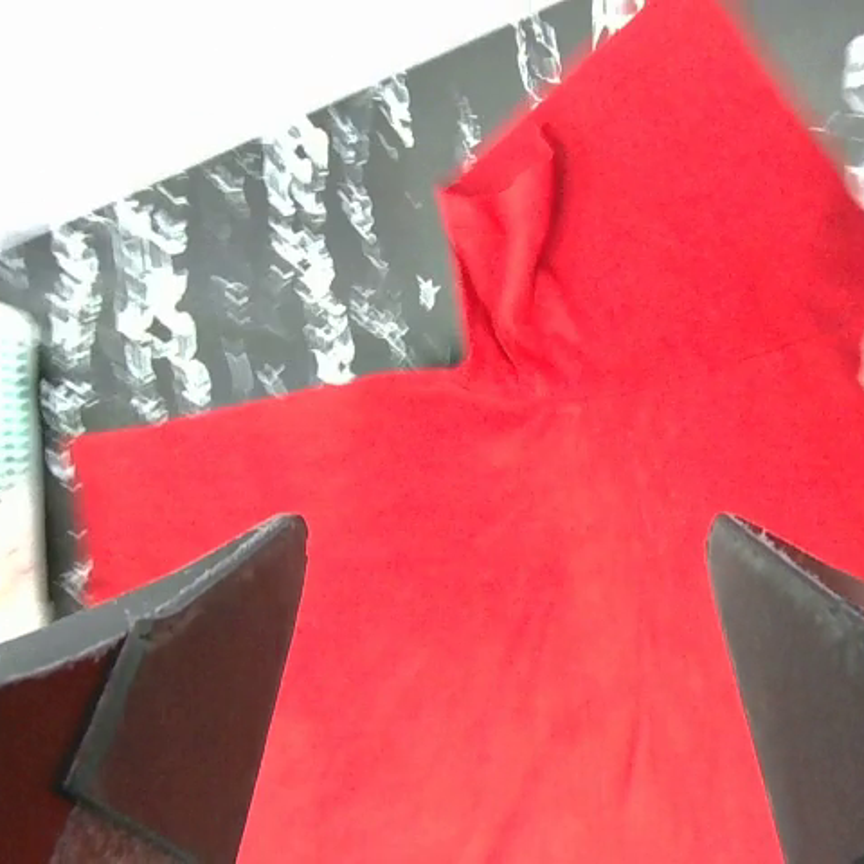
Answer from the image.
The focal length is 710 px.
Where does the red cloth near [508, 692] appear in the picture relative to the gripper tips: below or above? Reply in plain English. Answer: The red cloth near [508, 692] appears below the gripper tips in the picture.
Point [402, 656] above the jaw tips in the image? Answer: No.
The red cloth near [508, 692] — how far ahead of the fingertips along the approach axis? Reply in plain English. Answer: Moving straight along its axis, the tool tip reaches the level of the red cloth near [508, 692] after 63 millimetres.
